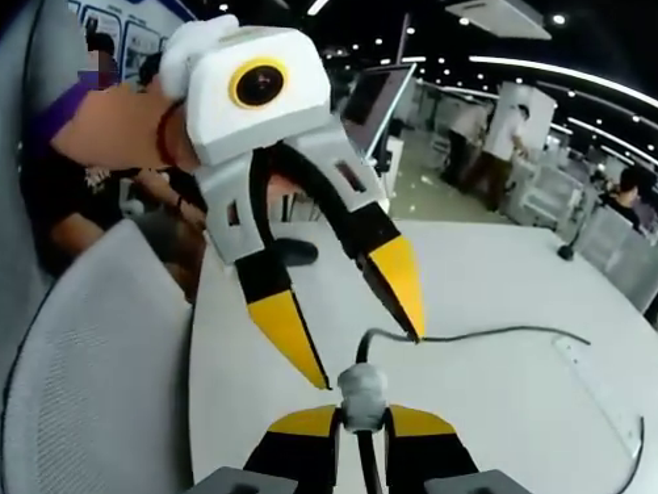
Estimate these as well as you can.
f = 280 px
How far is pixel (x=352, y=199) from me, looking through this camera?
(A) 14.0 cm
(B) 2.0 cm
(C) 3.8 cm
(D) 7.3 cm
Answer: (A) 14.0 cm
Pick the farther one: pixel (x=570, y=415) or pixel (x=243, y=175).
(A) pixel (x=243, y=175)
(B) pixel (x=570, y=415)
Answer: (B) pixel (x=570, y=415)
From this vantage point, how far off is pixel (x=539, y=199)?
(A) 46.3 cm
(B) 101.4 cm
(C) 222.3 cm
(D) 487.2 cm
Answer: (C) 222.3 cm
